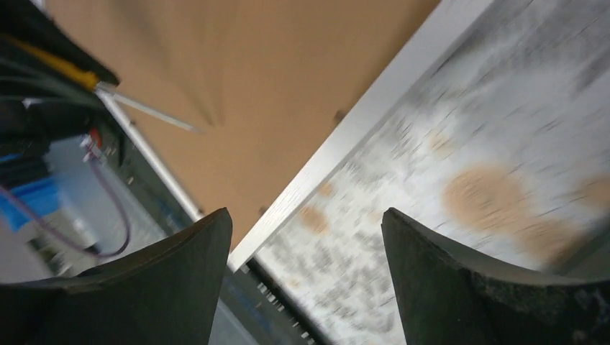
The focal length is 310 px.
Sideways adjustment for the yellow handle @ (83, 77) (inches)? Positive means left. 7.0
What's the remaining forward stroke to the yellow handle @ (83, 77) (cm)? 13.5
